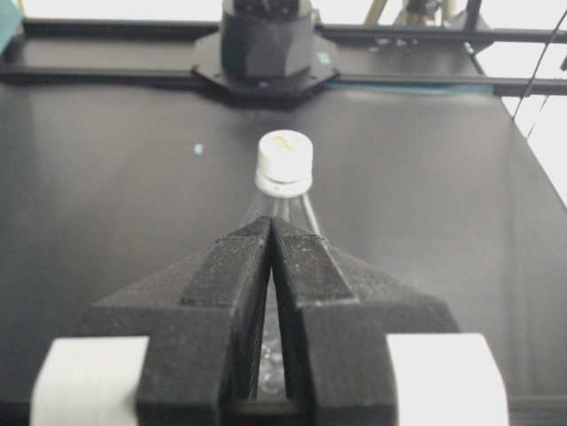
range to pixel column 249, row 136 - 57.8 cm
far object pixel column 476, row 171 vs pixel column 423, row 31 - Pixel column 423, row 31
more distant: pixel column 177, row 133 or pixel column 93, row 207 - Pixel column 177, row 133
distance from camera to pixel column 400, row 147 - 55.9 cm
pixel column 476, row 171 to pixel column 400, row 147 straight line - 7.6 cm
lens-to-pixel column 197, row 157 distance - 54.4 cm
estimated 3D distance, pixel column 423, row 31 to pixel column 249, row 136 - 31.4 cm
